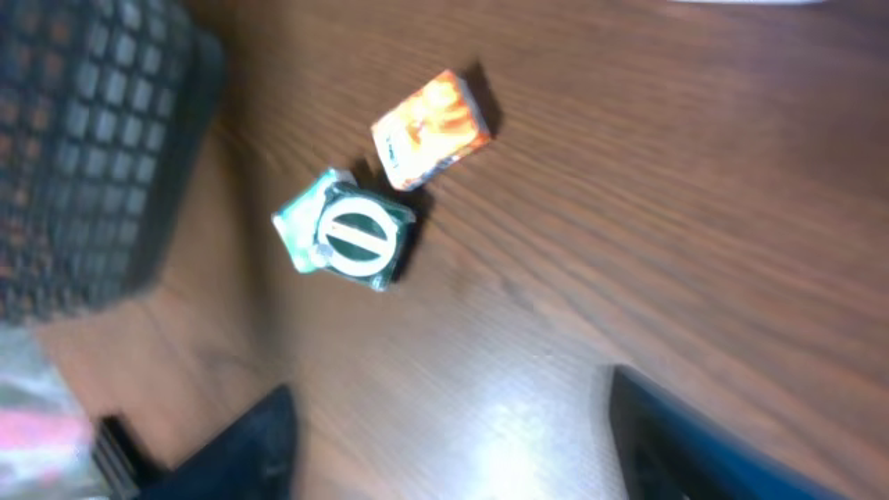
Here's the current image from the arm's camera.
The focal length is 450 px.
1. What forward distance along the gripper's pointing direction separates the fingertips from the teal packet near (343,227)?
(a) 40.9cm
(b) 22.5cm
b
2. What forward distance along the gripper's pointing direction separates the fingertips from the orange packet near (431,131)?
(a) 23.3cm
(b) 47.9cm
a
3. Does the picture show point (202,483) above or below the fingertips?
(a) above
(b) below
b
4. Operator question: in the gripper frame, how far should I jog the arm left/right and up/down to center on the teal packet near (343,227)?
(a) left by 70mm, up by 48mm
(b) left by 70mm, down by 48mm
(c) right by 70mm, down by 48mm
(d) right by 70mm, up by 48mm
b
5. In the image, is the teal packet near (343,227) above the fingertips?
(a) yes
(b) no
a
